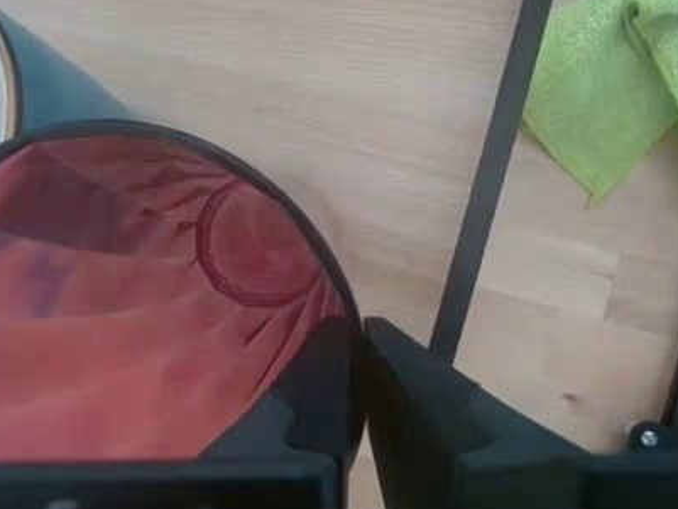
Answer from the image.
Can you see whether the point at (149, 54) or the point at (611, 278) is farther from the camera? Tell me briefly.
The point at (611, 278).
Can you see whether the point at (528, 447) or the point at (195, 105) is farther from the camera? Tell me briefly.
The point at (195, 105).
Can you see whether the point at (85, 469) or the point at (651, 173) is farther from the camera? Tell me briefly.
The point at (651, 173).
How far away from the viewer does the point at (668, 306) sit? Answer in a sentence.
It's about 37.6 centimetres away.
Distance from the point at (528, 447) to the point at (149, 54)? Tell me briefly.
Roughly 25.7 centimetres in a straight line.
